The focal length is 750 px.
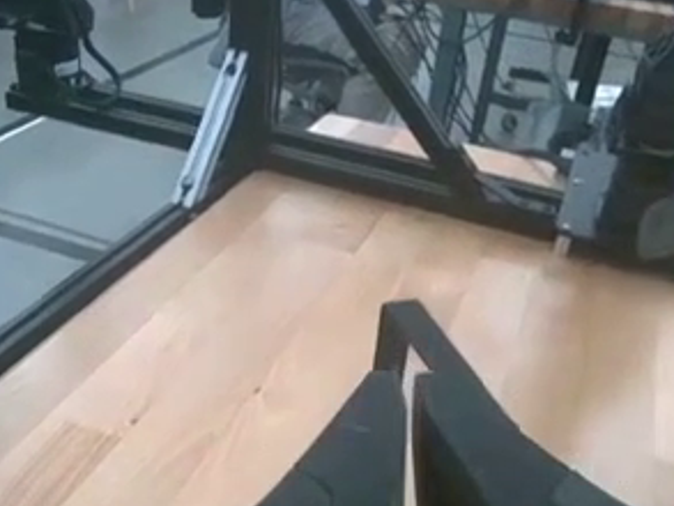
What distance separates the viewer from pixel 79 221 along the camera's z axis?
229.6cm

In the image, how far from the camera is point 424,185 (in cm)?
67.1

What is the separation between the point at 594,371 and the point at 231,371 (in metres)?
0.24

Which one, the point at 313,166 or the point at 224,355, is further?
the point at 313,166

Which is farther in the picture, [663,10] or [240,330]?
[663,10]

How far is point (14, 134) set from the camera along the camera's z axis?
2.82 m

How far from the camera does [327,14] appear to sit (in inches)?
25.71

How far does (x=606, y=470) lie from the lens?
0.41 metres

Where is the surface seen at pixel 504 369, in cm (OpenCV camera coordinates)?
(10.8, 7.5, 47.5)

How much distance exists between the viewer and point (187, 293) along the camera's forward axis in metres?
0.52

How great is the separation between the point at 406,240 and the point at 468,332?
0.420 ft

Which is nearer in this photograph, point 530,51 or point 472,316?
point 472,316

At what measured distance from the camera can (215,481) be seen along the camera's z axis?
37.1 centimetres

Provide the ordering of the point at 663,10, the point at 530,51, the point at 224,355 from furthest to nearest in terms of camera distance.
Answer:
the point at 530,51, the point at 663,10, the point at 224,355

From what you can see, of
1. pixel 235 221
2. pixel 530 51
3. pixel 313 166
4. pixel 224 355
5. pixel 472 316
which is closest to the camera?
pixel 224 355

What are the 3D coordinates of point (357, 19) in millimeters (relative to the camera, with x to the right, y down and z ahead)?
(17, -190, 617)

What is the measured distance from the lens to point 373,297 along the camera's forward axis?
53.3 cm

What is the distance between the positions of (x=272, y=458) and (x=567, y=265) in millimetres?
319

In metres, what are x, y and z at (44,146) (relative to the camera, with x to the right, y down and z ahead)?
(-1.083, -0.395, 2.764)

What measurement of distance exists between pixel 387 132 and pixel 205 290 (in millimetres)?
331

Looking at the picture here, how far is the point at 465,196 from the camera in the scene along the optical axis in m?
0.65

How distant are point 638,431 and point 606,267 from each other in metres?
0.20

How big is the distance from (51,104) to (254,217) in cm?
29.1
